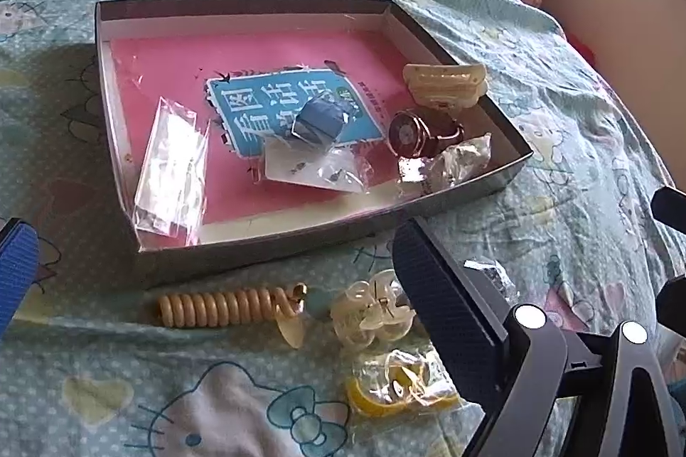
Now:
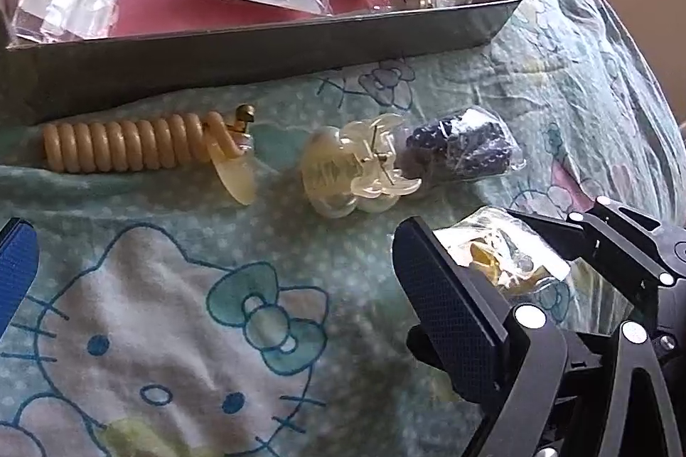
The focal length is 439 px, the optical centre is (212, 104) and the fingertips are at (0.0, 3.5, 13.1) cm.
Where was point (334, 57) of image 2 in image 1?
[368, 229]
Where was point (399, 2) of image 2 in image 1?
[427, 171]
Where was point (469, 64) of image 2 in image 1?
[483, 213]
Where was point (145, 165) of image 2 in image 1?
[230, 323]
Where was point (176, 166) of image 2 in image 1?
[251, 322]
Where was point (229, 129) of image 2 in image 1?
[289, 300]
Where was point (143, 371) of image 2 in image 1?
[221, 455]
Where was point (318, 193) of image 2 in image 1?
[345, 334]
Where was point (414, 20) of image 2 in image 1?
[434, 197]
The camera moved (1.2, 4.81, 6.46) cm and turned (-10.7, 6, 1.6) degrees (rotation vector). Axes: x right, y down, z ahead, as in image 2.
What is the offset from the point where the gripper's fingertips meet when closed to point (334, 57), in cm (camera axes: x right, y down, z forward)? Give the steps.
In image 1: (368, 229)
Lens distortion: too large to triangulate
Estimated depth: about 19.2 cm
Right of the camera: about 5.5 cm
Down from the camera: about -2.1 cm
Offset = (right, down, depth) - fingertips = (5.5, -2.1, 19.2) - (0.0, 3.5, 13.1) = (5.5, -5.6, 6.1) cm
If I closed now, would that point be between the fingertips? no
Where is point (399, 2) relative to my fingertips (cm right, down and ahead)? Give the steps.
In image 1: (427, 171)
Lens distortion: too large to triangulate
Estimated depth: about 22.9 cm
Right of the camera: about 10.7 cm
Down from the camera: about -5.8 cm
Offset = (right, down, depth) - fingertips = (10.7, -5.8, 22.9) - (0.0, 3.5, 13.1) = (10.7, -9.3, 9.8) cm
If I closed now, would that point be between the fingertips? no
